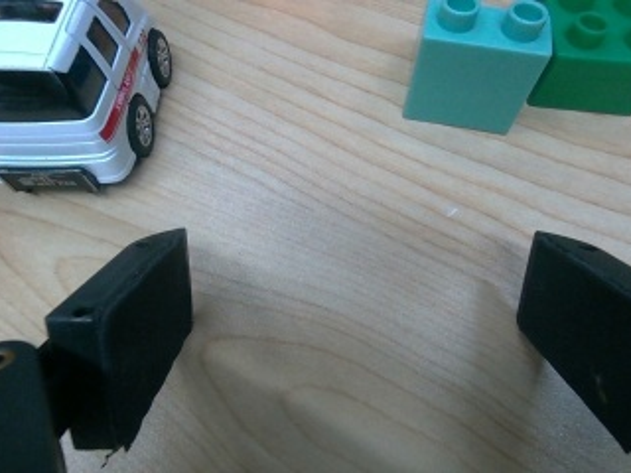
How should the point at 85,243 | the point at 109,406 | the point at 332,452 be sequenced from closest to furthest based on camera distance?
the point at 109,406 → the point at 332,452 → the point at 85,243

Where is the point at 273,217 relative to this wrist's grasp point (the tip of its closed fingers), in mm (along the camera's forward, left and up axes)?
(2, 19, 11)

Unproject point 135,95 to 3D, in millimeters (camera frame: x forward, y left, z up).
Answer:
(116, 49, 38)

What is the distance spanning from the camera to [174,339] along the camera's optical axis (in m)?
0.081

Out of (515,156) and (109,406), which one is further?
(515,156)

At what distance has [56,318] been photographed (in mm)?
57

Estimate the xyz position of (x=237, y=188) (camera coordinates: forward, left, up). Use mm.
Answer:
(119, 22, 13)

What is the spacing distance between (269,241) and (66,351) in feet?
0.195

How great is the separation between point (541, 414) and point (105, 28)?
13.7 cm

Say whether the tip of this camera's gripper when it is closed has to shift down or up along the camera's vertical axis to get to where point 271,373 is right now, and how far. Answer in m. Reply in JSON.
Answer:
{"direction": "down", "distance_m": 0.024}

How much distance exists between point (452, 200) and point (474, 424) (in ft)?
0.186

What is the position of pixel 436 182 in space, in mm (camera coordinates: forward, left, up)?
(120, -34, 15)

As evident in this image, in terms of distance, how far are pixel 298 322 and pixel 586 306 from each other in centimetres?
5.8

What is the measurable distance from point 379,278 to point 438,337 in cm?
2.0

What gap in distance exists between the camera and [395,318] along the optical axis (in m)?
0.102

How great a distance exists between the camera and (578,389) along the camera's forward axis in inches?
2.89

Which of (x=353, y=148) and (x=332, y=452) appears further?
(x=353, y=148)

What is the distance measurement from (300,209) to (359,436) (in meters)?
0.057

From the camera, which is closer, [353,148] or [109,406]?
[109,406]

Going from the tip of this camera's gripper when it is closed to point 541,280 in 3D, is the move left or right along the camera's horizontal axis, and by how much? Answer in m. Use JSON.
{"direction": "right", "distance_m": 0.036}

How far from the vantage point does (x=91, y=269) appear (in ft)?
0.353

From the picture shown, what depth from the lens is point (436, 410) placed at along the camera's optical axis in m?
0.092

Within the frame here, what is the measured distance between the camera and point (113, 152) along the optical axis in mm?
108

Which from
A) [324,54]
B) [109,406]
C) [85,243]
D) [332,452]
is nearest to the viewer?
[109,406]

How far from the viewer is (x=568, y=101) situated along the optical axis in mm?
130

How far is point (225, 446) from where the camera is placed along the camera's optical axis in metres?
0.089

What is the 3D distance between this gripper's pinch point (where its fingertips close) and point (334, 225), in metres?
0.010
